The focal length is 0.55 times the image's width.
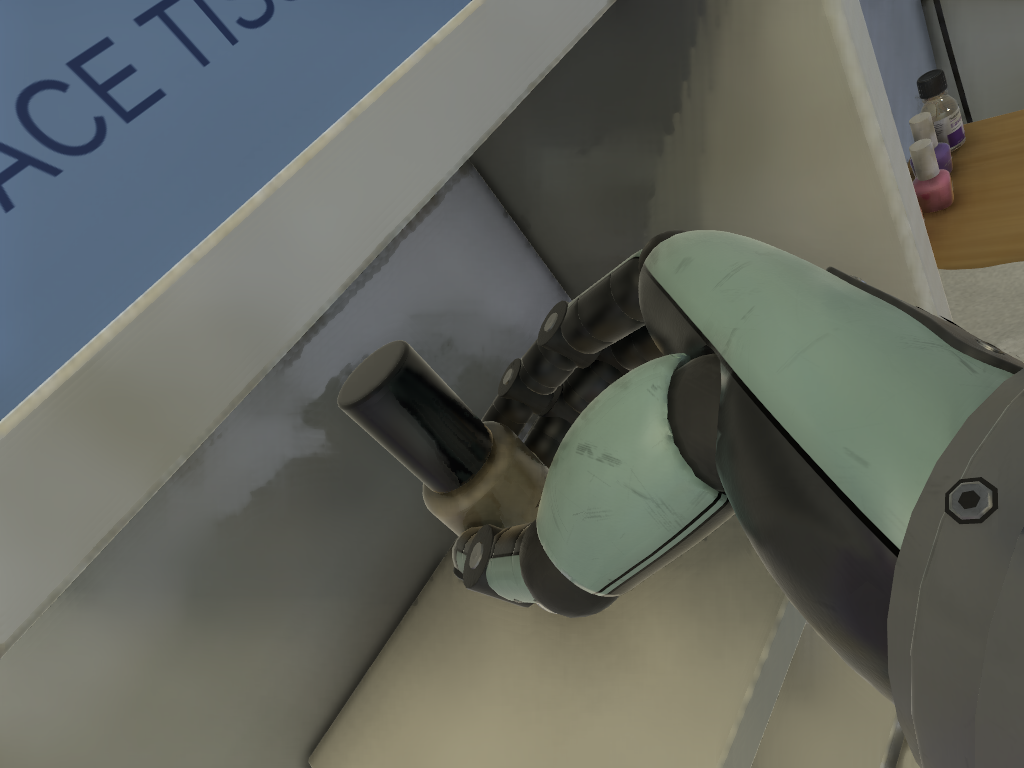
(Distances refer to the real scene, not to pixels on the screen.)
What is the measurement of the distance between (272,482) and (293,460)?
11mm

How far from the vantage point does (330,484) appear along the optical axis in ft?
0.752

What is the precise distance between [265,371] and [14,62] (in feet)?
0.156

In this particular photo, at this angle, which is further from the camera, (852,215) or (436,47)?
(852,215)

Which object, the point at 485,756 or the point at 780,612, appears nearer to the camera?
the point at 780,612

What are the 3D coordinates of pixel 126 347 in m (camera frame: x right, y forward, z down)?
(-0.043, 0.064, -0.004)

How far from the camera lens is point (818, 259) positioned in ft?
0.659

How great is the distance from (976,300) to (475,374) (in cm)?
44.2

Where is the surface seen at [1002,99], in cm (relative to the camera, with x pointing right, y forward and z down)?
(66.7, 78.1, -38.7)

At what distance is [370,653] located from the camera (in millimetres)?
243

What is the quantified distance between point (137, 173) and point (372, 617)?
20.8cm

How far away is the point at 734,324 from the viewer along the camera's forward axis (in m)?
0.087

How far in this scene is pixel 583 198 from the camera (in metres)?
0.242

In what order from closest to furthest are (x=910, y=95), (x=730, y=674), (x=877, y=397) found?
1. (x=877, y=397)
2. (x=730, y=674)
3. (x=910, y=95)

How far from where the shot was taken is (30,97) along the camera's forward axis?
0.071m

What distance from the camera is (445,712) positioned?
203 millimetres

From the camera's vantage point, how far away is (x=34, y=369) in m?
0.072

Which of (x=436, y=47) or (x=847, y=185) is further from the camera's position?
(x=847, y=185)

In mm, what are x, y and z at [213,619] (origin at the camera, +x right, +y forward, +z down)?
(-107, 205, 84)

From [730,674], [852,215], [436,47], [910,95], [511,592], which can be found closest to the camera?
[436,47]

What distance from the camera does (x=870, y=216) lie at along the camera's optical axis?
0.178 meters

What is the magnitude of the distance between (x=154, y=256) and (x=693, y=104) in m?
0.164

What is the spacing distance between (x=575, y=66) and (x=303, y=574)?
0.211 metres
